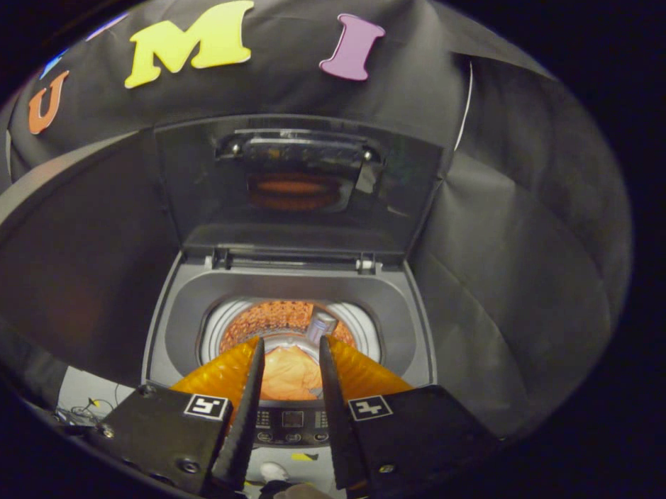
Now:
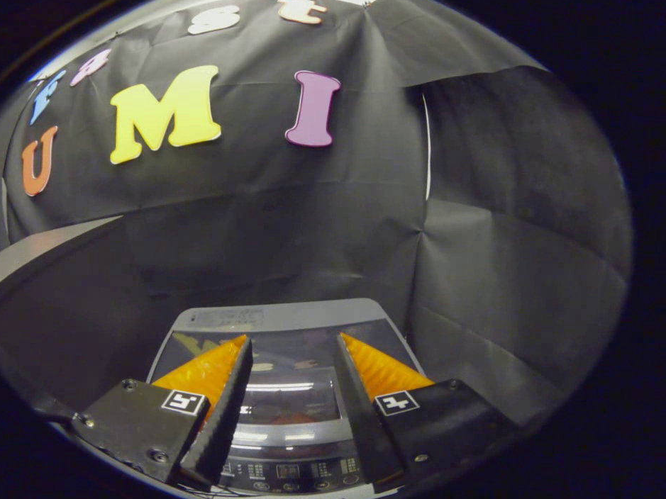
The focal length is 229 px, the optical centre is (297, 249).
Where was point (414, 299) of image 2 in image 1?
[420, 243]
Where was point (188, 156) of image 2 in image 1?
[211, 77]
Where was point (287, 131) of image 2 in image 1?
[322, 62]
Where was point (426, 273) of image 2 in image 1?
[438, 221]
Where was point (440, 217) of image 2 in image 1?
[464, 171]
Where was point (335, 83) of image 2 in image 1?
[380, 31]
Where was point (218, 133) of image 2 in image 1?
[247, 57]
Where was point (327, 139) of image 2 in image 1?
[363, 75]
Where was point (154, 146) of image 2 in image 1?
[174, 68]
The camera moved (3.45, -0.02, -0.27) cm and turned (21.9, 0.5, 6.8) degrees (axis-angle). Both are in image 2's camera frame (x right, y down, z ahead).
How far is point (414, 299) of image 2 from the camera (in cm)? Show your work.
Same point in image 1: (420, 243)
Lens distortion: too large to triangulate
Depth by eye ≈ 66.7 cm
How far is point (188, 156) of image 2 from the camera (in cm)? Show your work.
Same point in image 1: (211, 77)
Lens distortion: too large to triangulate
Depth by eye ≈ 54.1 cm
